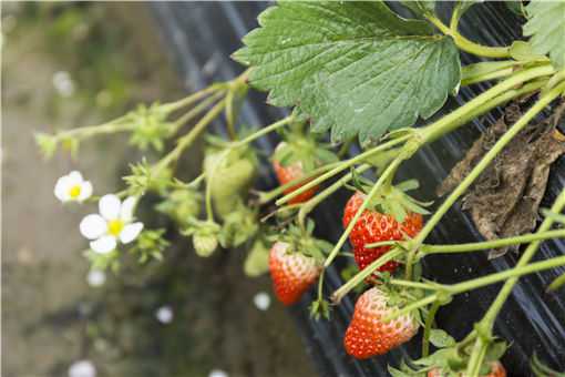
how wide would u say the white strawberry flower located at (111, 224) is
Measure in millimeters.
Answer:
About 29 mm
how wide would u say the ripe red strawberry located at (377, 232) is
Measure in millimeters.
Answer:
About 29 mm
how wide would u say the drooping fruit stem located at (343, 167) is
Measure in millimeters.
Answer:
About 3 mm
